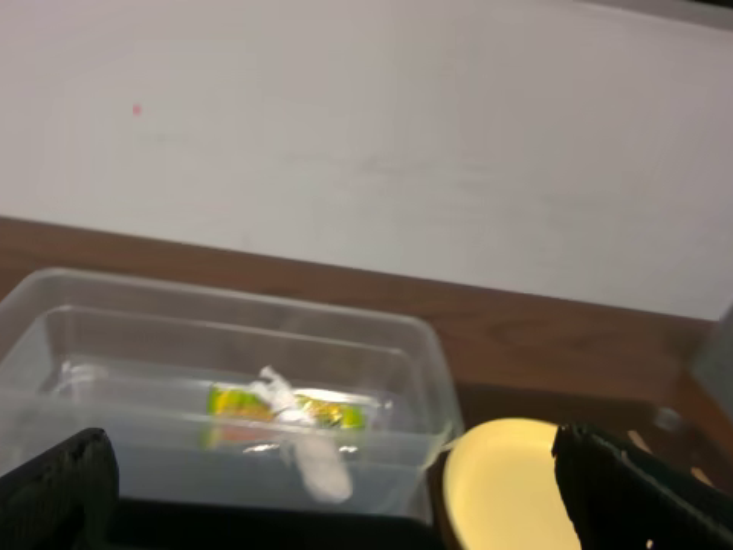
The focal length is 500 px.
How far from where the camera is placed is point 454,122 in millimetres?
582

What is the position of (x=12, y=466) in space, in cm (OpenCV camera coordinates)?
(-23.1, 12.5, 30.5)

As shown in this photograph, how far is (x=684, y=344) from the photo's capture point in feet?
2.241

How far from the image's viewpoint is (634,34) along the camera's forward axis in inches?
21.56

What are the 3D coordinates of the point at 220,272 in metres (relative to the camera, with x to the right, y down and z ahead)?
(-0.179, -0.003, 0.596)

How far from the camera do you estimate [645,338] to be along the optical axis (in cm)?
67.7

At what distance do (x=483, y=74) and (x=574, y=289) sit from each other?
13.01 inches

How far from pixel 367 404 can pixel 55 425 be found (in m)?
0.249

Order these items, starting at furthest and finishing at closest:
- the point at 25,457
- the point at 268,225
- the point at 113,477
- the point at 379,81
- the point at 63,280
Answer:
the point at 268,225 → the point at 379,81 → the point at 63,280 → the point at 25,457 → the point at 113,477

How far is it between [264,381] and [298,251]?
0.907ft

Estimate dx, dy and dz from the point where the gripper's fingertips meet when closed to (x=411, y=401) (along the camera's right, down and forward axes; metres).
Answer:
(0.043, 0.066, 0.303)

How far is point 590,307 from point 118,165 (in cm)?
65.2

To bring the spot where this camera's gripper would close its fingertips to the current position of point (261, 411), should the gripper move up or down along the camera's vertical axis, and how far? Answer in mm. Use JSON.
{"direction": "down", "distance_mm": 74}

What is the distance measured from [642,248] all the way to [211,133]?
1.887ft

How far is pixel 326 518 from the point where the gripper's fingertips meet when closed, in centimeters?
25.0

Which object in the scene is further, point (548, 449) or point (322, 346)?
point (548, 449)

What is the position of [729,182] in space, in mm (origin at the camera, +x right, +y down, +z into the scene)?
(449, -115, 644)

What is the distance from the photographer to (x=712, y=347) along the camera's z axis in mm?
600

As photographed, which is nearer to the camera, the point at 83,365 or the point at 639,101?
the point at 83,365

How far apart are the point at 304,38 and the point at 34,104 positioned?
31.8cm

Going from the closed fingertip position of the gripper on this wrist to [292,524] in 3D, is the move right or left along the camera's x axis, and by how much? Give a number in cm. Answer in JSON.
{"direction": "left", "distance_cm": 4.0}

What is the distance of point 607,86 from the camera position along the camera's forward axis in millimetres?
573

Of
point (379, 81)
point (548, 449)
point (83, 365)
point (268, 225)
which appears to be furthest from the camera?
point (268, 225)

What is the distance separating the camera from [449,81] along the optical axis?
0.558 meters

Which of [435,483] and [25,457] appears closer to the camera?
[25,457]

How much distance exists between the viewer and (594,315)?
27.62 inches

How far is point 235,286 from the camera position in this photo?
22.73 inches
